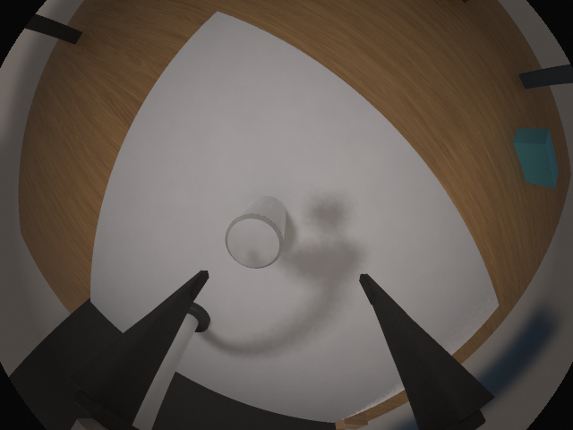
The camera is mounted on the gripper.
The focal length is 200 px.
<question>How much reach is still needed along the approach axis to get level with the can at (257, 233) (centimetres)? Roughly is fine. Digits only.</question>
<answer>9</answer>
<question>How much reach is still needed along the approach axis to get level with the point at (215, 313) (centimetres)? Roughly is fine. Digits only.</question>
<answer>21</answer>
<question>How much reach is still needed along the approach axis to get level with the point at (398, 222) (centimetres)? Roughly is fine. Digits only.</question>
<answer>21</answer>
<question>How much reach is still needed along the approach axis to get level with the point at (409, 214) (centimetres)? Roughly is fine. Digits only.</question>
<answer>21</answer>
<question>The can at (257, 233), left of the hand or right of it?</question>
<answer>left</answer>
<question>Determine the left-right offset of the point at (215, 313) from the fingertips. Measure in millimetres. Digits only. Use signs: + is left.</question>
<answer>164</answer>
